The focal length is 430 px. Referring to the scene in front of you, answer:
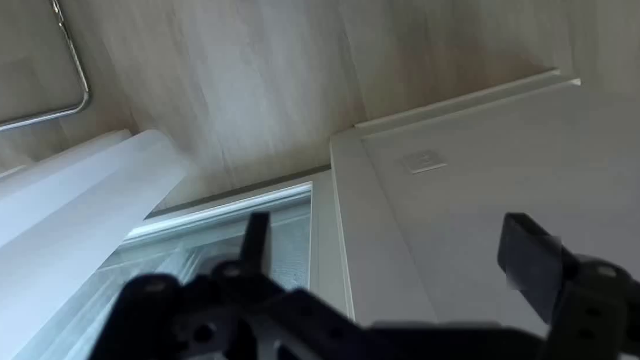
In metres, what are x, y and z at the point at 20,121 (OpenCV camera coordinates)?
(-0.906, -0.178, 1.261)

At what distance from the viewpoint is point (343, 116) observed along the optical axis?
127.4 centimetres

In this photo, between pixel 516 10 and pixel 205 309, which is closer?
pixel 205 309

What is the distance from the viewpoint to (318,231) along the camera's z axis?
859 millimetres

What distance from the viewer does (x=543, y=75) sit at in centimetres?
121.1

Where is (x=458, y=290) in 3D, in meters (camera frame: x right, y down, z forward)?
(0.148, 0.119, 0.463)

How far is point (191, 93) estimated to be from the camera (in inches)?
49.23

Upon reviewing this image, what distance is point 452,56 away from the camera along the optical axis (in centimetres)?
122.4

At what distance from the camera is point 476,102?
1.175 m

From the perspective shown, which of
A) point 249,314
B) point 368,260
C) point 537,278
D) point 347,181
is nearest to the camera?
point 249,314

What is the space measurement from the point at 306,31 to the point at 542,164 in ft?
2.446

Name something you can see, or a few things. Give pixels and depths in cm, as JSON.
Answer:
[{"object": "low socket plate", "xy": [423, 161], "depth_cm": 85.4}]

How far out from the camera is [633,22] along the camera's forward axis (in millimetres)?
1205

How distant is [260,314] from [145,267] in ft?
4.541

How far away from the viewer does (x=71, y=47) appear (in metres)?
1.199

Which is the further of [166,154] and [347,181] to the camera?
[166,154]

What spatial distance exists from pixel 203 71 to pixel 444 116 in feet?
2.259

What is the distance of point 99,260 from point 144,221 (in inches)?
23.31
